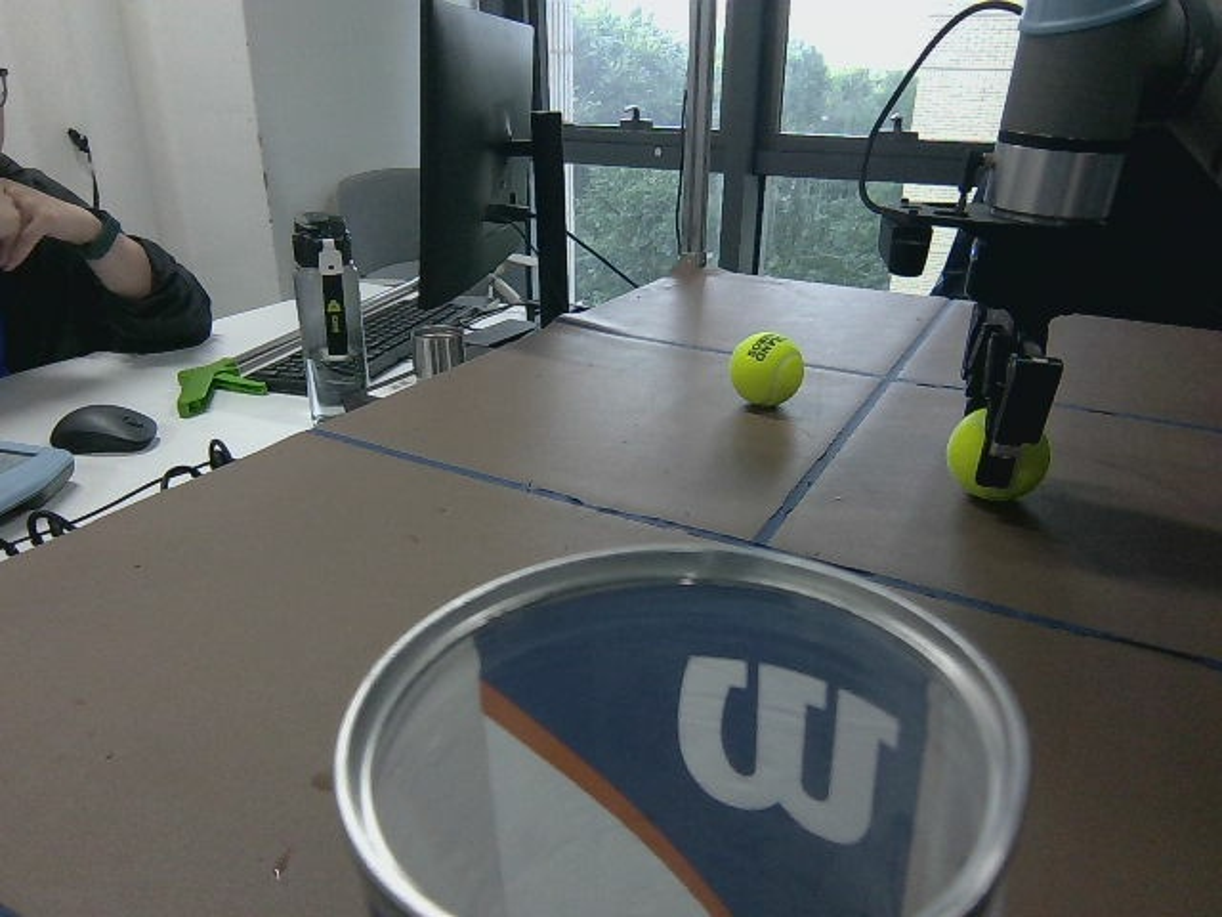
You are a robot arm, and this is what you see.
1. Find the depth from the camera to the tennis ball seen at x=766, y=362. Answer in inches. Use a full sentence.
The camera sees the tennis ball seen at x=766, y=362 at a depth of 30.8 in.
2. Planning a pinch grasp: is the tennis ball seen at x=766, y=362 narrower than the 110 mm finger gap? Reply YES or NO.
YES
